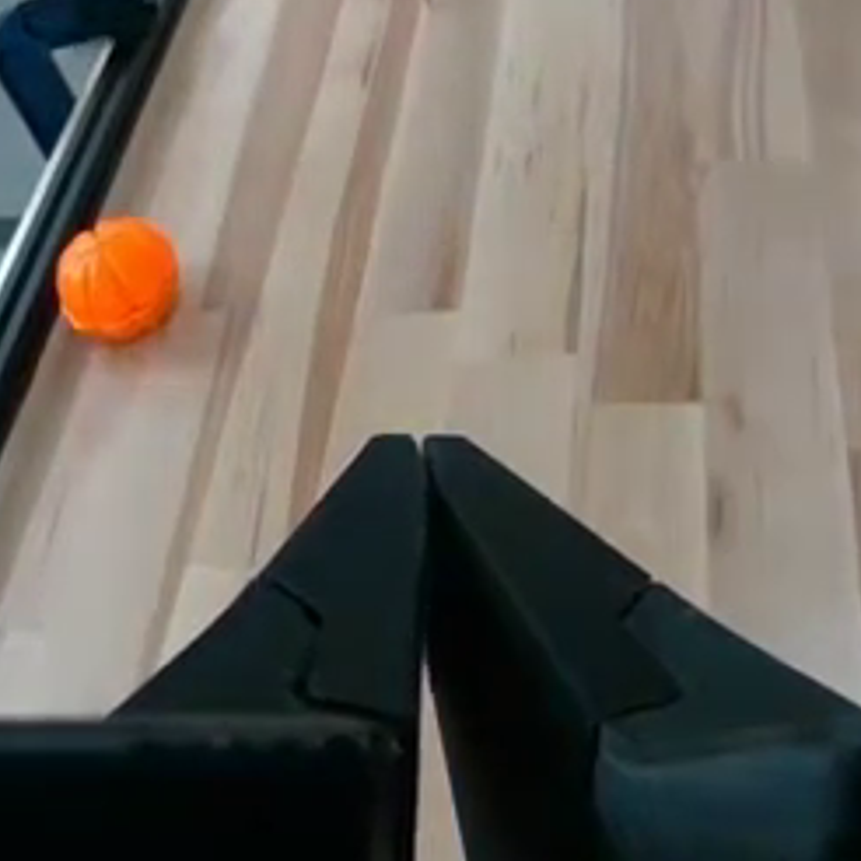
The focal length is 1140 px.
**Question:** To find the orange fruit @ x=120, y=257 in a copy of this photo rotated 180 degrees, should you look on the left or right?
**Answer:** right

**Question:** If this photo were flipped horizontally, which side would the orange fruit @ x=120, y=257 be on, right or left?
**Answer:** right

